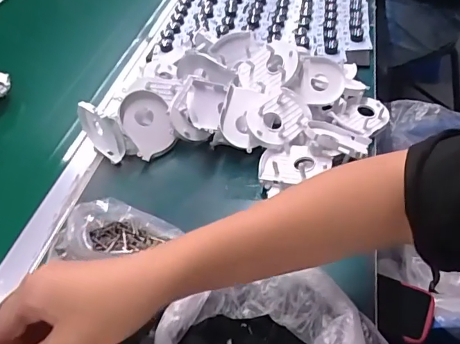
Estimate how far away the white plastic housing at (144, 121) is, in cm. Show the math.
Edges: (130, 92), (163, 153)
True span ≈ 8.8 cm
Span in pixels = √((163 − 130)² + (153 − 92)²) = 69 px
Focal length ≈ 450 px
Distance from the camera = focal length × true span ÷ span in pixels = 450 × 8.8 ÷ 69 = 57.4 cm
